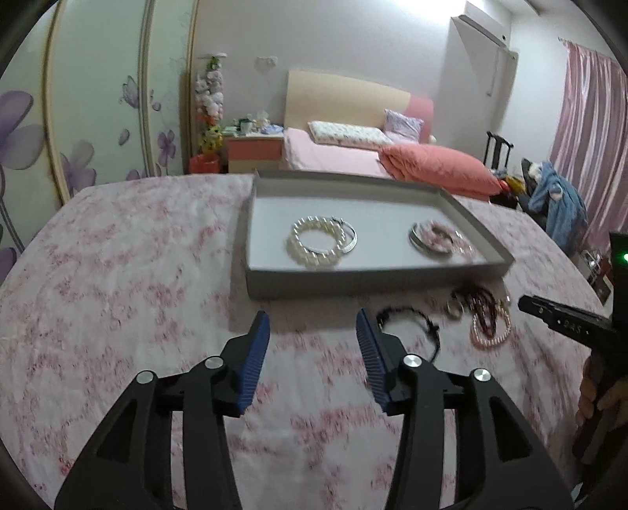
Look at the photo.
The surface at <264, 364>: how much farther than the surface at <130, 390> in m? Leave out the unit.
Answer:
0.103
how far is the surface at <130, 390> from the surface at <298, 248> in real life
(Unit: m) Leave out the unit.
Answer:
0.203
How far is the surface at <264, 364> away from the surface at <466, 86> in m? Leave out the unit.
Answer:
3.168
